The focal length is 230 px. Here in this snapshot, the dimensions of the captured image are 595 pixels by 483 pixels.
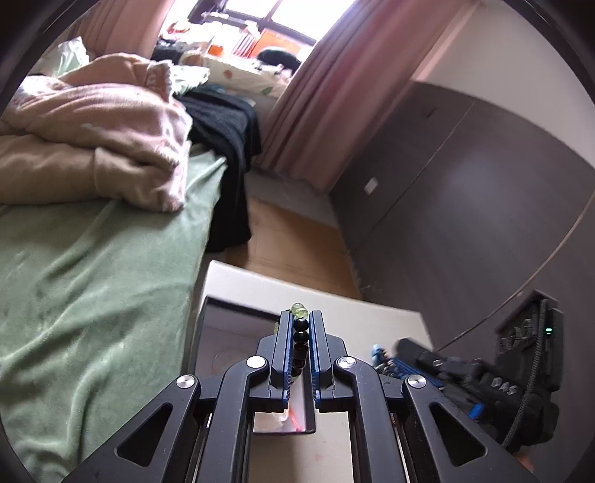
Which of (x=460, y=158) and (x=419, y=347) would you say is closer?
(x=419, y=347)

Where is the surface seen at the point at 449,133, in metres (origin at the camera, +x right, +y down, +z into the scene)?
(0.732, -0.610, 0.818)

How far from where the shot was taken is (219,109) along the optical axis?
719 millimetres

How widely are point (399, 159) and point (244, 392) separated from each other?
1349 mm

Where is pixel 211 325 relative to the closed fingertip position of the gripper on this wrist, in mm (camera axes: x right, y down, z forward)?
(-92, 36, 91)

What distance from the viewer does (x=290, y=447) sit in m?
0.174

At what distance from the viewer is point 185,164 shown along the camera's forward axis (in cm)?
38.7

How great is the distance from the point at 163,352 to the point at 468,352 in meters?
0.817

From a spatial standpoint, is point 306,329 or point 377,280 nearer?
point 306,329

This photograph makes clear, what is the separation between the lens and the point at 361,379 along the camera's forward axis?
2.83 inches

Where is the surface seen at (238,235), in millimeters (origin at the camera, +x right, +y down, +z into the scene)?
(-237, -87, 864)

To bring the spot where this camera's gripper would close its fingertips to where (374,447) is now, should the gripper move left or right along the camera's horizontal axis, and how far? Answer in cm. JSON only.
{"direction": "right", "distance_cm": 2.0}

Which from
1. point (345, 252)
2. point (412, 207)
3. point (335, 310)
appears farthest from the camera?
point (345, 252)

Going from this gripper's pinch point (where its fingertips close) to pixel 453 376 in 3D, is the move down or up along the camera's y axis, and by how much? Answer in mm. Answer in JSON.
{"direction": "down", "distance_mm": 42}

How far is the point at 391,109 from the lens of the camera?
1220 mm

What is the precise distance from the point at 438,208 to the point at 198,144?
919 millimetres

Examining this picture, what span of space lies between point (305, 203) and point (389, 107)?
0.913 metres

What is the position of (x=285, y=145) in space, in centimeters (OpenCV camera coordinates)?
(-8.9, -74.7, 138.5)

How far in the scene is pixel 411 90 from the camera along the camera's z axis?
1.088m

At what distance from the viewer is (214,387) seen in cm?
7.0

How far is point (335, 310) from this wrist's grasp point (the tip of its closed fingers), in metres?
0.227

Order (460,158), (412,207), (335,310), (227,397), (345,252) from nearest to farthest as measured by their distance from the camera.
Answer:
(227,397)
(335,310)
(460,158)
(412,207)
(345,252)

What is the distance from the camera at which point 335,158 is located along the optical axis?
4.874 ft

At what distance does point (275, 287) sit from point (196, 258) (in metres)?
0.118

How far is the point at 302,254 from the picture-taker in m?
1.140

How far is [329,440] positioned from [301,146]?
1.555 meters

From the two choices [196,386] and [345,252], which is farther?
[345,252]
